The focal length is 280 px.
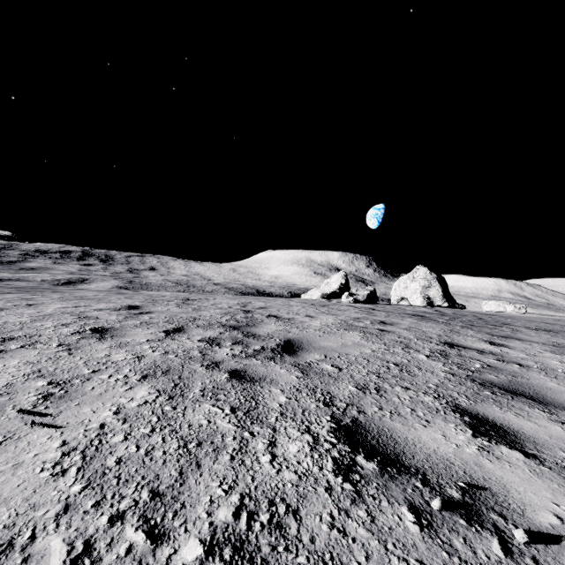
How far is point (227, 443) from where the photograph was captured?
5.40 ft

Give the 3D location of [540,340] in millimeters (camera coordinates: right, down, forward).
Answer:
(5559, 1245, 6082)

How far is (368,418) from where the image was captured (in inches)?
80.4

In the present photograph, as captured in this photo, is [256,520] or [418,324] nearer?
[256,520]

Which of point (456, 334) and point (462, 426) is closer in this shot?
point (462, 426)

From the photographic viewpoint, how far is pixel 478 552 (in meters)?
1.08

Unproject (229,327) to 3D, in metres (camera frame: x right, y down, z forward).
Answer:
(-1.01, 0.84, 5.33)

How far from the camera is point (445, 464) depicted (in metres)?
1.58

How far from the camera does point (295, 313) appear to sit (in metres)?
8.36

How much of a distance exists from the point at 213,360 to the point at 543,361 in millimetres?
4822

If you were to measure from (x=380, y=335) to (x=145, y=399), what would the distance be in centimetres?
437

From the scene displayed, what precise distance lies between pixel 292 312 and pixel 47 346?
6097mm

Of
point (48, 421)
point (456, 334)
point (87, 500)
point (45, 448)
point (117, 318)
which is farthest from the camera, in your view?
point (456, 334)

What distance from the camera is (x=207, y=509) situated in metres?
1.19

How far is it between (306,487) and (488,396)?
2.25 metres

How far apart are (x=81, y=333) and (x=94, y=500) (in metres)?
3.46

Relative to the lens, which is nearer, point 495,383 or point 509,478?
point 509,478

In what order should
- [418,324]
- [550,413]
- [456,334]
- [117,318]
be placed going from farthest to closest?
[418,324] > [456,334] > [117,318] > [550,413]

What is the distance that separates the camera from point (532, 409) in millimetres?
2455

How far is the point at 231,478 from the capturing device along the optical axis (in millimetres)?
1375

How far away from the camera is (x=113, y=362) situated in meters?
2.87

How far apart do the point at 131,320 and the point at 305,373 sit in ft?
12.5

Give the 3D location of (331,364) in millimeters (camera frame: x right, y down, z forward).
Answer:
(570, 950, 3285)
